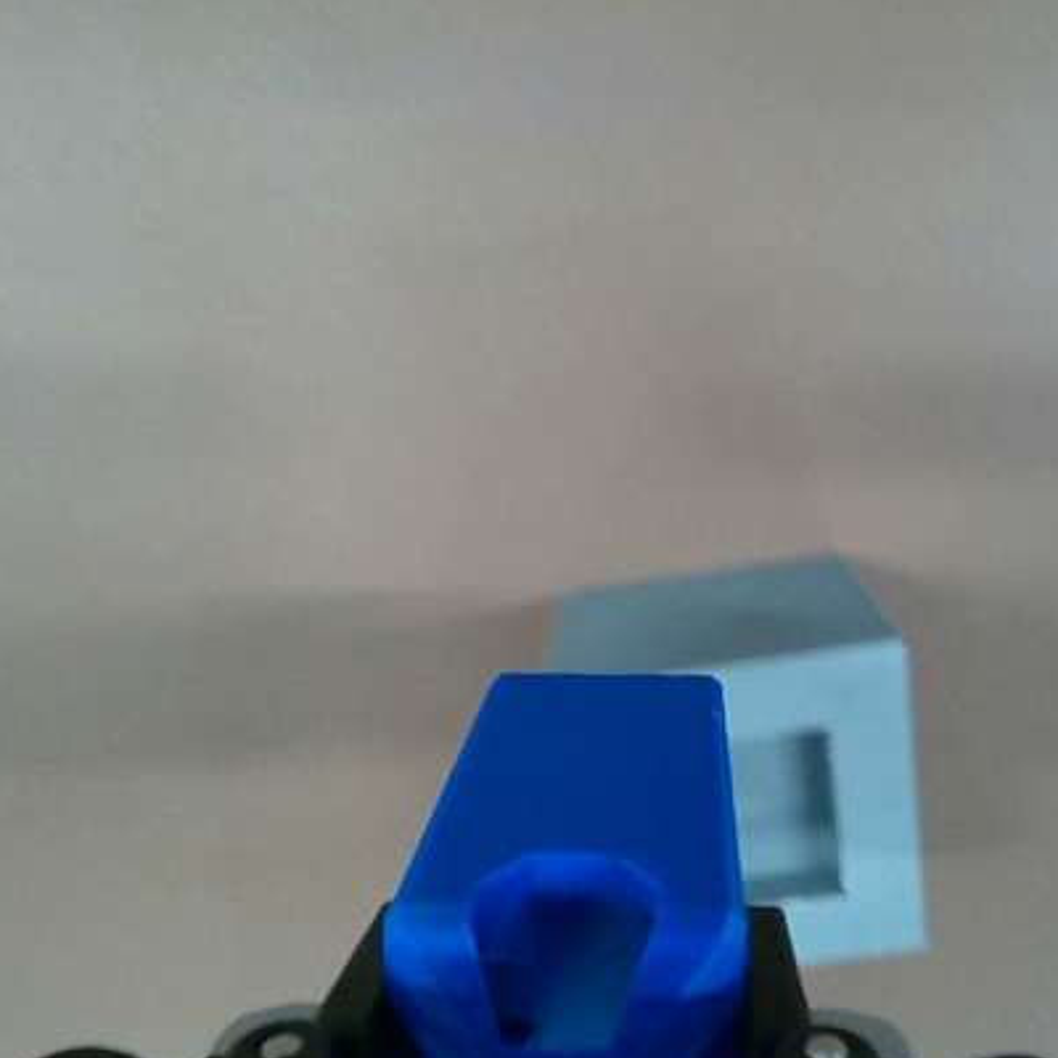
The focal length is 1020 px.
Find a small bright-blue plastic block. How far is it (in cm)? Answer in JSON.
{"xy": [569, 913], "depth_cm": 14.3}
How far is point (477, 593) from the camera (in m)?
0.320
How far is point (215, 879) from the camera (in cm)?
34.7
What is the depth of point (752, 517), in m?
0.316
